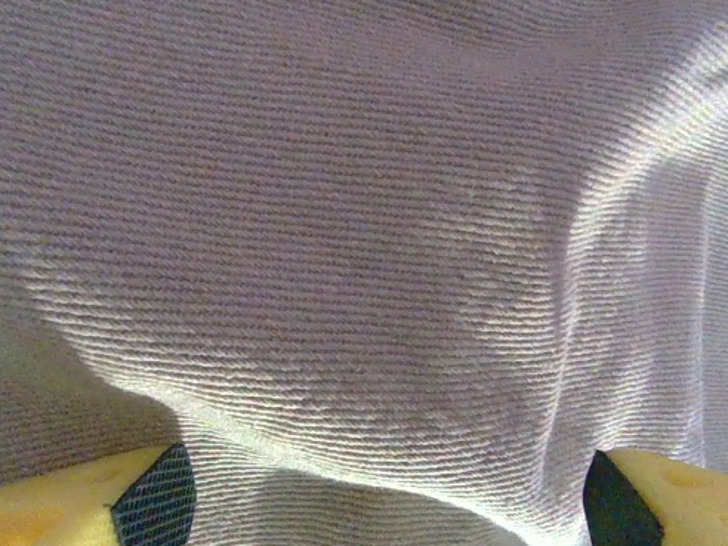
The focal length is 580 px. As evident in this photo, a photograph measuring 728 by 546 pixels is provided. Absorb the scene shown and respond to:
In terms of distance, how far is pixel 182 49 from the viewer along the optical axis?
0.084 meters

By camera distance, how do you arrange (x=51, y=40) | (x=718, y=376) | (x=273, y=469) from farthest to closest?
(x=718, y=376)
(x=273, y=469)
(x=51, y=40)

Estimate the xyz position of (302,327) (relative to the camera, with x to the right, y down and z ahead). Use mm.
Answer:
(-9, 8, 86)

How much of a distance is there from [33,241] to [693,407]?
0.488 feet

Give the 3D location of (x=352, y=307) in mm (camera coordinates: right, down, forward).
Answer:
(-2, 5, 89)

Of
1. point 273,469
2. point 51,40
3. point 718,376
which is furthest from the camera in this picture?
point 718,376

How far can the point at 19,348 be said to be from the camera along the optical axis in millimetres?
82

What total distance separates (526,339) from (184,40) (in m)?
0.071

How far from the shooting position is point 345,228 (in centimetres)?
8.9

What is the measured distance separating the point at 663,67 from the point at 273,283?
0.265ft

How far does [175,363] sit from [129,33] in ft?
0.154

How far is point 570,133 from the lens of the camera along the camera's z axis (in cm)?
9.7

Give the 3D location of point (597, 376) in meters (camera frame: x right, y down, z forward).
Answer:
(0.050, 0.022, 0.123)

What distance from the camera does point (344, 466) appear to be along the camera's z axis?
0.091 m

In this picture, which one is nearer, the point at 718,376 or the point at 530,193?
the point at 530,193

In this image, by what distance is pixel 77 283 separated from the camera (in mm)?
79

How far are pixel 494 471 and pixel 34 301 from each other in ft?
0.244

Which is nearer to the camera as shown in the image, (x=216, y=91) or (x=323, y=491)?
(x=216, y=91)

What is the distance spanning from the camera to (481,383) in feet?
0.312

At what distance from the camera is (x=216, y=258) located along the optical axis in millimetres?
83

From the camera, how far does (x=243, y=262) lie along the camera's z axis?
0.277 feet

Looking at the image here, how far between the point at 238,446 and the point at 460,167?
60mm

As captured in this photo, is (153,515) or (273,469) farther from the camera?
(273,469)
